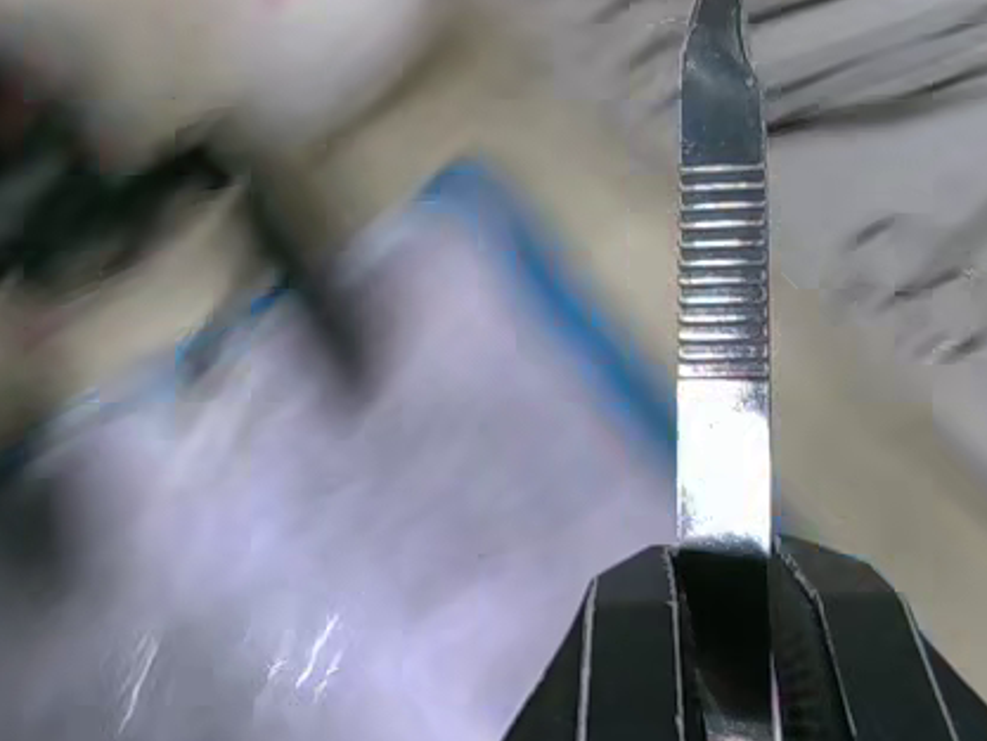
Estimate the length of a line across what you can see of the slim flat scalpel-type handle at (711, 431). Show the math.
True size ≈ 1.0 cm
Opposite edges: (679, 432), (771, 431)
Apparent size = √((771 − 679)² + (432 − 431)²) = 92 px
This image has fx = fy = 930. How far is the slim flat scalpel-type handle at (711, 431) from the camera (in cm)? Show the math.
Distance = focal length × true size / apparent size = 930 × 1.0 / 92 = 10.1 cm
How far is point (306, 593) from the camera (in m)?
0.206
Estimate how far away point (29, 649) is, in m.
0.201
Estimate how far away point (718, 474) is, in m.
0.100
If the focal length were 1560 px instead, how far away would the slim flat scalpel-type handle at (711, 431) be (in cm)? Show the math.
Distance = focal length × true size / apparent size = 1560 × 1.0 / 92 = 17.0 cm
